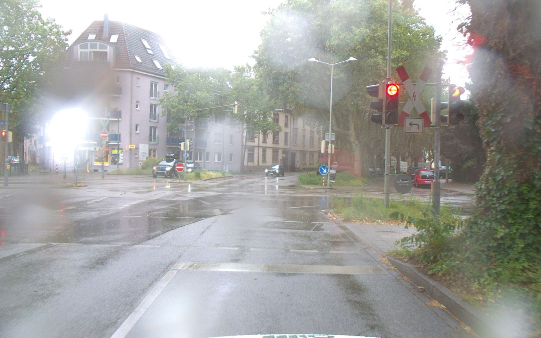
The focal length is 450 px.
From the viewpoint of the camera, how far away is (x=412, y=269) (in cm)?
629

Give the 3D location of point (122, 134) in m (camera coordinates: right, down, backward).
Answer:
(-18.56, -3.71, -55.46)

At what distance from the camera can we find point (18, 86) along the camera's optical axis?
38.4 m

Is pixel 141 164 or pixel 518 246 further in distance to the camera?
pixel 141 164

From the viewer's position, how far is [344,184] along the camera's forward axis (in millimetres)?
34729

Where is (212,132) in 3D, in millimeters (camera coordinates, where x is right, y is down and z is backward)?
(-9536, -4903, -68985)

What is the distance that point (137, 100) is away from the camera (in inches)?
2219

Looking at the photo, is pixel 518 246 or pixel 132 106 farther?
pixel 132 106

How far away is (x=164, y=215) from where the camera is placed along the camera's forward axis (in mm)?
32196

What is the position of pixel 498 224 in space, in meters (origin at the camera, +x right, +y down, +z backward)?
(2.79, 0.69, -5.68)

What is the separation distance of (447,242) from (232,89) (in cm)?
5539

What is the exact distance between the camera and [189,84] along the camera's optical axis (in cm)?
5427

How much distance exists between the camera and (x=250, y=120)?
70536 millimetres

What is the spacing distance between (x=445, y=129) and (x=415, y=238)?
3962mm

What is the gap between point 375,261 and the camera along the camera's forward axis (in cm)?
705

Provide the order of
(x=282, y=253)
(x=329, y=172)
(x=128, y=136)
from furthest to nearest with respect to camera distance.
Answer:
(x=128, y=136) > (x=329, y=172) > (x=282, y=253)

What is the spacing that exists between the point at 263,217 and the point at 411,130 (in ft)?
14.8

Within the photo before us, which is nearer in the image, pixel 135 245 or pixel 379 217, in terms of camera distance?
pixel 135 245

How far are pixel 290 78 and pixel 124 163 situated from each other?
90.6 feet

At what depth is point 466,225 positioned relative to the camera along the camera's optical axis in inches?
245

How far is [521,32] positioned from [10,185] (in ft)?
85.5

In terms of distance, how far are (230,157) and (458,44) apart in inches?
2656

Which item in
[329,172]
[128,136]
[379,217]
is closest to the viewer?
[379,217]
